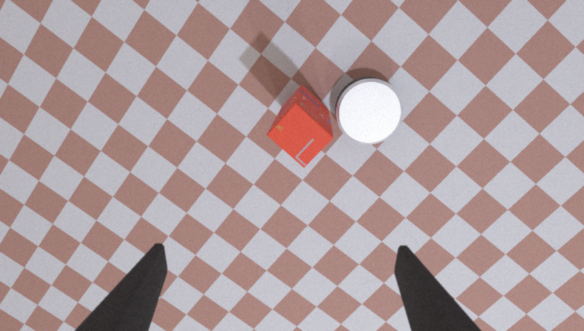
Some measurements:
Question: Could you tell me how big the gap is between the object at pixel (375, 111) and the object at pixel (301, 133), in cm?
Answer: 0.9

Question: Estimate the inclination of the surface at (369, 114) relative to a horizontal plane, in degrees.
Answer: 0

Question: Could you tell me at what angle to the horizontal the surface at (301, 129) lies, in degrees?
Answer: 0

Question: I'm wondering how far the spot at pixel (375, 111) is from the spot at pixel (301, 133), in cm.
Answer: 16.4

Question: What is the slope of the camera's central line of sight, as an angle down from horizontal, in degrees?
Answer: 72

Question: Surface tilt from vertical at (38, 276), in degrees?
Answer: 90

